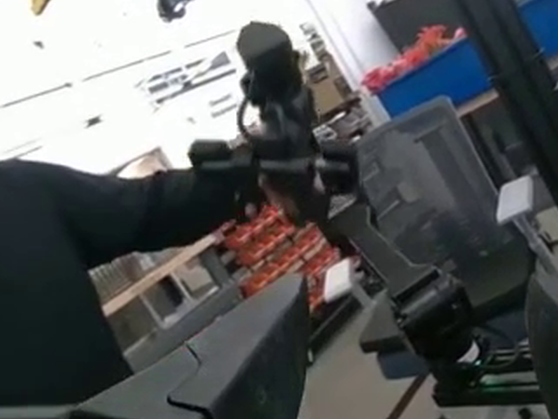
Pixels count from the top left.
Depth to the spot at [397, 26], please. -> about 393.7 centimetres
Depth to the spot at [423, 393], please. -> about 233.6 centimetres
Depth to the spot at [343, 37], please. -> about 400.1 centimetres
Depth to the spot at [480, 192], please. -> about 181.9 centimetres
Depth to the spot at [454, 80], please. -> about 194.2 centimetres
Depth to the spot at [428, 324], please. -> about 61.0 centimetres
